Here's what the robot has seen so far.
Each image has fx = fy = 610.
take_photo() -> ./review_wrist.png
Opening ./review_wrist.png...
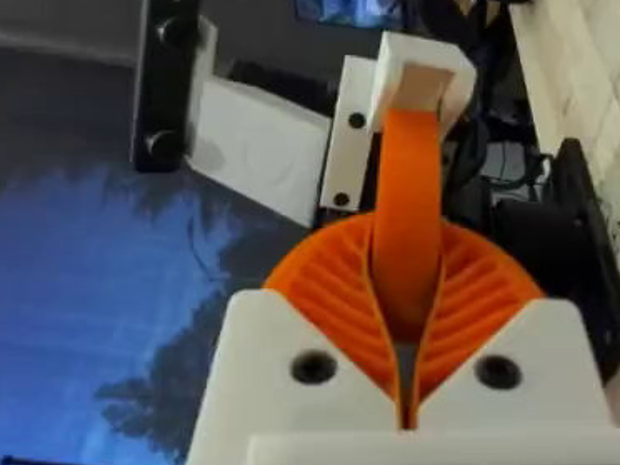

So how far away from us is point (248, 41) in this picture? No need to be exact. ~9 feet
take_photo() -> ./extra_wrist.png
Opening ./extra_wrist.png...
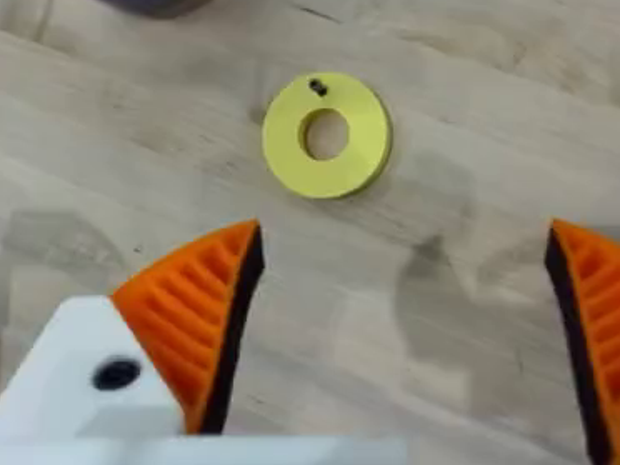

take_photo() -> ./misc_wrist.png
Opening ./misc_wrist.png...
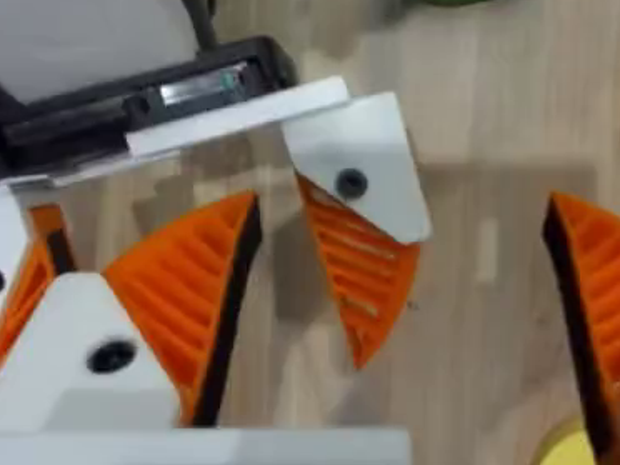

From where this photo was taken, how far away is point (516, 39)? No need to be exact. ~1 foot
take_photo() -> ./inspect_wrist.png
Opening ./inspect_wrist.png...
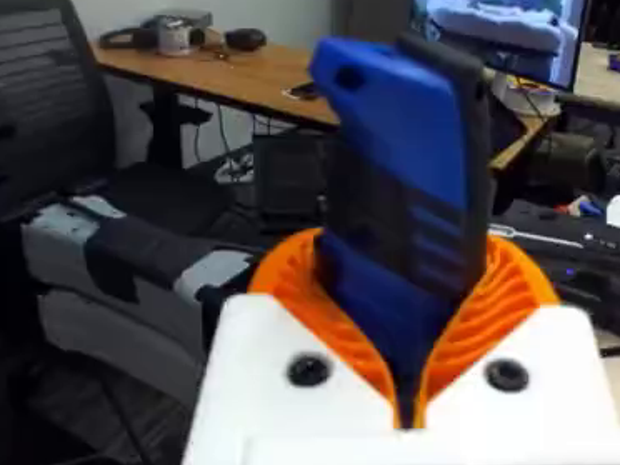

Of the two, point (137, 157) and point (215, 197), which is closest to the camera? Point (215, 197)
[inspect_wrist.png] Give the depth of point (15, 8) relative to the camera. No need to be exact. ~5 feet
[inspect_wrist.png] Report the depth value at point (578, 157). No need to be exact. ~8 feet
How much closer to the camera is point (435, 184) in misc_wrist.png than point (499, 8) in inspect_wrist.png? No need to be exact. 3 feet
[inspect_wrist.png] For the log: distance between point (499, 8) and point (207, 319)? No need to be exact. ~4 feet
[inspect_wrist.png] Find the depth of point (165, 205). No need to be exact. ~6 feet
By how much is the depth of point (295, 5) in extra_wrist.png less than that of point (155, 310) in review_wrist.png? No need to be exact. 6 feet
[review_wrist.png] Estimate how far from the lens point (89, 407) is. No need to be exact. ~7 feet
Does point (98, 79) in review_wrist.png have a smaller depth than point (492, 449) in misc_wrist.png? Nope
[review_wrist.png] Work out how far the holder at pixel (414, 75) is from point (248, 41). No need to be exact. ~9 feet
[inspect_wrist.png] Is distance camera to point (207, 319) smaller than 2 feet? Yep
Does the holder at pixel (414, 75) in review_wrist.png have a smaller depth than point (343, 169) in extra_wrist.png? Yep
